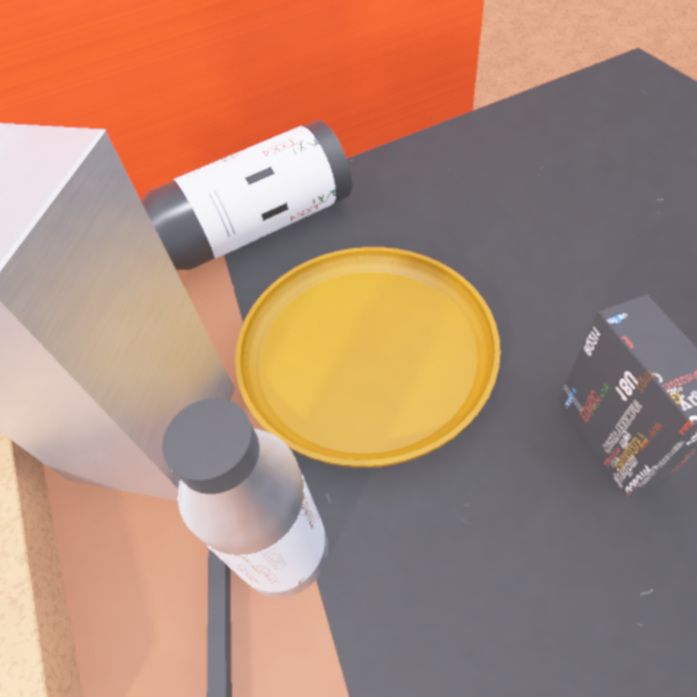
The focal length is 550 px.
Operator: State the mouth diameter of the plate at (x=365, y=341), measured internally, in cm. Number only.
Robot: 16.1
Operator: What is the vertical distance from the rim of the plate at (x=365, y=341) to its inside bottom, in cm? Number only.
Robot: 1.2
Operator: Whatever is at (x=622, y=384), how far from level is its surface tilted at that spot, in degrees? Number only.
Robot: 90
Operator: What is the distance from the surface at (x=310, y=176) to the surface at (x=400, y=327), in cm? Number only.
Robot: 13.2
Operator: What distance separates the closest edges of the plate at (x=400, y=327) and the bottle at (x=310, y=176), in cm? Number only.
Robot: 4.3
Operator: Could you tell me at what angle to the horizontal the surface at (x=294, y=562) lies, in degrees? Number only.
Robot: 90
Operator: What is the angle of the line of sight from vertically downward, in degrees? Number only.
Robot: 35
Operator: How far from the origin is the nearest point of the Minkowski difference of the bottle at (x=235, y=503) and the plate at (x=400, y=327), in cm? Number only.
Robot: 2.4
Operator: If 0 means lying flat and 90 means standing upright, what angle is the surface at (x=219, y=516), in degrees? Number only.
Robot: 68
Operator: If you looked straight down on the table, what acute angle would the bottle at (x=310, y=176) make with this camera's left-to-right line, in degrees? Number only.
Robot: 31
